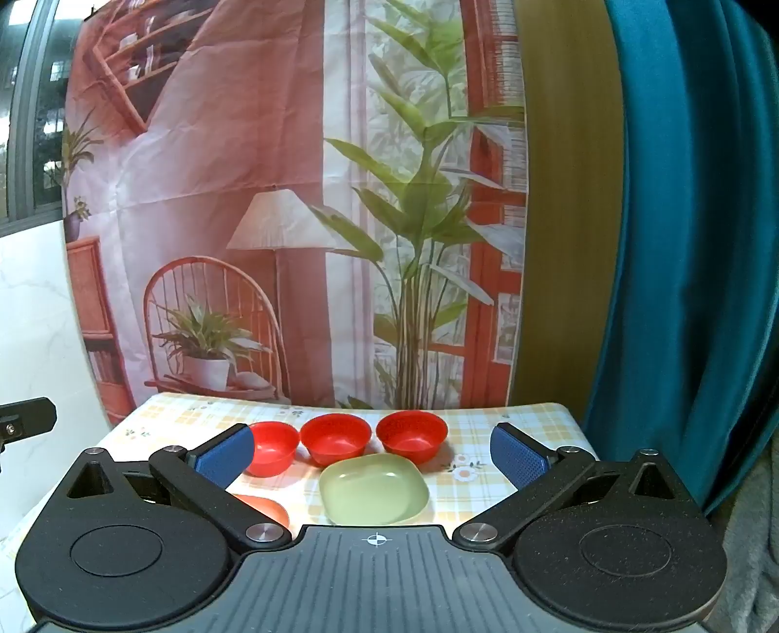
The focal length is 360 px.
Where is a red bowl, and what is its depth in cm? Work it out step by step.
Location: (334, 438)
Opposite edges: (305, 446), (369, 426)
Apparent span = √((369 - 305)² + (446 - 426)²) = 67 px
True span ≈ 11.6 cm
Distance from the camera = focal length · true span / apparent span = 360 · 11.6 / 67 = 62.3 cm
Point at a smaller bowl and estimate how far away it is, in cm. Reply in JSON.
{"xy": [277, 440], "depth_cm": 59.9}
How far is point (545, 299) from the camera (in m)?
0.697
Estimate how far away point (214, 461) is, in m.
0.097
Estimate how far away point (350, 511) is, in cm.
47.6
